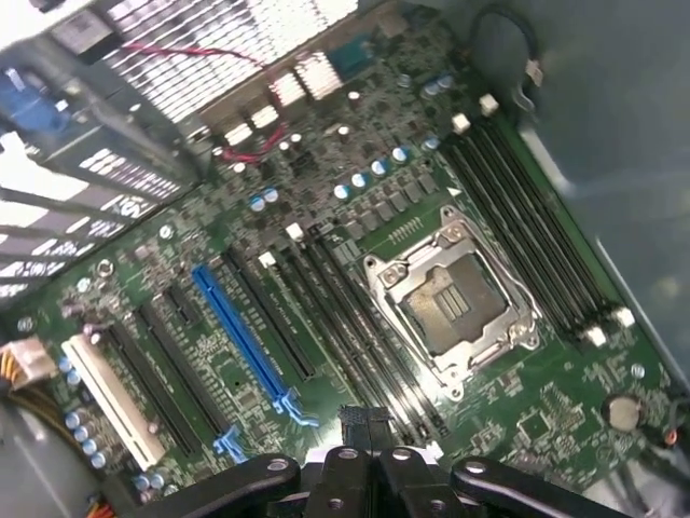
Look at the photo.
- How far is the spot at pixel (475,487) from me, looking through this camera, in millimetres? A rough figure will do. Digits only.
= 87
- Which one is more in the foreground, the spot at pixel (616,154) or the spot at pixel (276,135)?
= spot at pixel (616,154)
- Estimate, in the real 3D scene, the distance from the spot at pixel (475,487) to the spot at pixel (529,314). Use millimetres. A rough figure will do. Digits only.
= 192
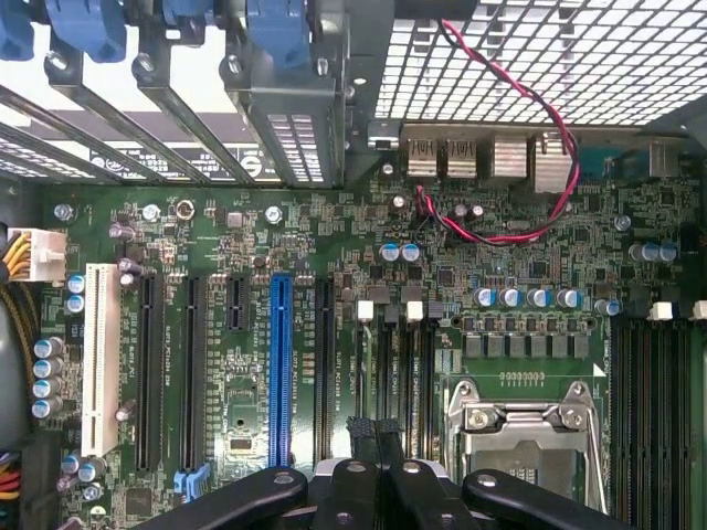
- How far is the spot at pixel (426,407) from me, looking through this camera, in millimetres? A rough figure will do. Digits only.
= 208
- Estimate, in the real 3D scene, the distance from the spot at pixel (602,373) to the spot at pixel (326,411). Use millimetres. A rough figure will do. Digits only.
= 137
